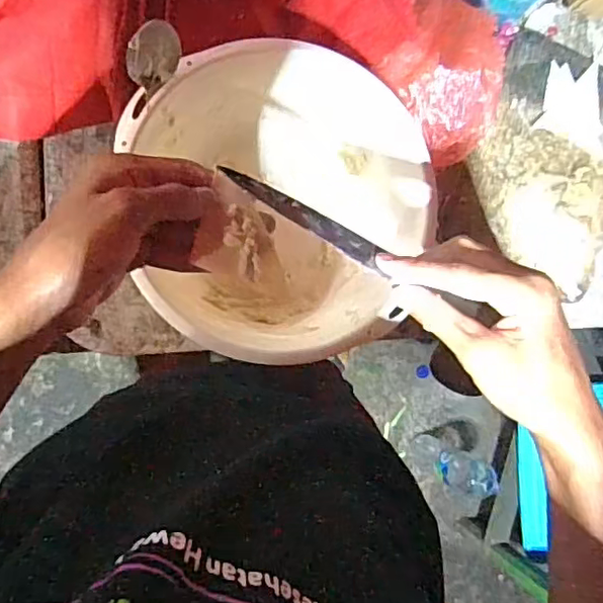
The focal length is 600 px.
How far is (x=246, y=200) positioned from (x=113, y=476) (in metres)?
0.23

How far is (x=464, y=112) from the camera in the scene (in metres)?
0.51

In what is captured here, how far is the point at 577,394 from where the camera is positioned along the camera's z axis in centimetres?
32.9

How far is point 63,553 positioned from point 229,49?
381 mm

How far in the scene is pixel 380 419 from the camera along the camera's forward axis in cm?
149.4

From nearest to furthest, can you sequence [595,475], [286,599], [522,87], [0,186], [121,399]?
[286,599], [595,475], [121,399], [0,186], [522,87]

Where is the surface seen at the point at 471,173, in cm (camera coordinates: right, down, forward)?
(16.3, -12.2, 57.9)

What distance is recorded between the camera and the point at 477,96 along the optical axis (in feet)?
1.66

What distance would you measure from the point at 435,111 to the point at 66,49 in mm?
297

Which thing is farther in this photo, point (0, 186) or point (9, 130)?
point (0, 186)

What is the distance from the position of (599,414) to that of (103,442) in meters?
0.33

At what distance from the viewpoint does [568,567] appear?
355 mm

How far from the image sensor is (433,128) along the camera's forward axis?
0.52 m

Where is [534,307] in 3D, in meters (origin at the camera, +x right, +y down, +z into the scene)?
(0.125, 0.003, 0.325)

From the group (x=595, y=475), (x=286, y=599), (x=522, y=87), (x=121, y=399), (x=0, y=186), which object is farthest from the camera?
(x=522, y=87)

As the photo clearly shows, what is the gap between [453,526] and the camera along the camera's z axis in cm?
151.5

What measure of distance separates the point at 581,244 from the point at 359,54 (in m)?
0.28

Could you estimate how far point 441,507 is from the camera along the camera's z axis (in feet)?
4.96

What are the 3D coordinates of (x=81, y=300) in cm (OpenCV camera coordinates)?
(-11.2, 0.0, 30.0)

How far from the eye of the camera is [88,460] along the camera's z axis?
1.393ft

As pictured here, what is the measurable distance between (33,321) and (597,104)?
0.56m

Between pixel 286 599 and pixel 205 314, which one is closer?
pixel 286 599
